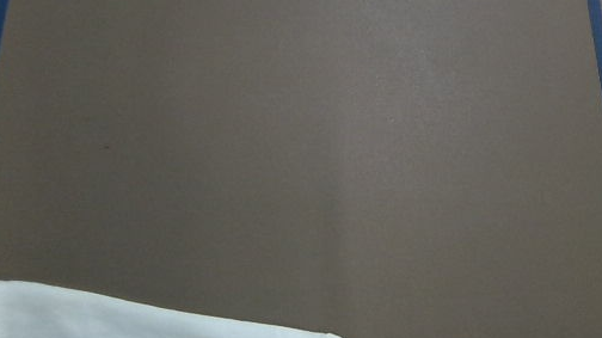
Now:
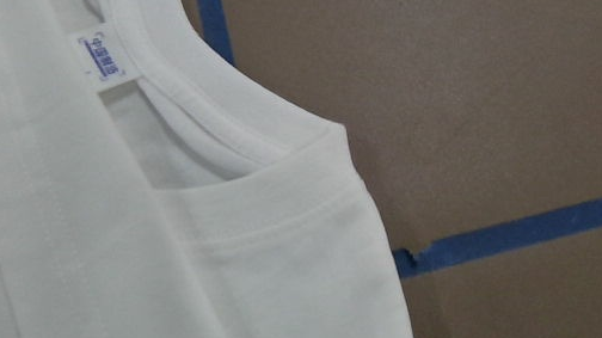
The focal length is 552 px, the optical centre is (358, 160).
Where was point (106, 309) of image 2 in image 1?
out of view
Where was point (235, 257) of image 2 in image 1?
out of view
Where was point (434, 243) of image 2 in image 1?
out of view
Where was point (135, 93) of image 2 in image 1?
out of view
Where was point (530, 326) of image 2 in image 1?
out of view
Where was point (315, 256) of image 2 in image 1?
out of view
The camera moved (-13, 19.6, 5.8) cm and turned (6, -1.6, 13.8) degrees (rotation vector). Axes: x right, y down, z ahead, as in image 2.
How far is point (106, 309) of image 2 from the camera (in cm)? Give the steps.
Match in image 1: out of view, so can't triangulate
Depth ≈ 17.7 cm
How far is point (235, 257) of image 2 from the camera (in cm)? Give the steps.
Match in image 1: out of view, so can't triangulate
Depth ≈ 18.5 cm
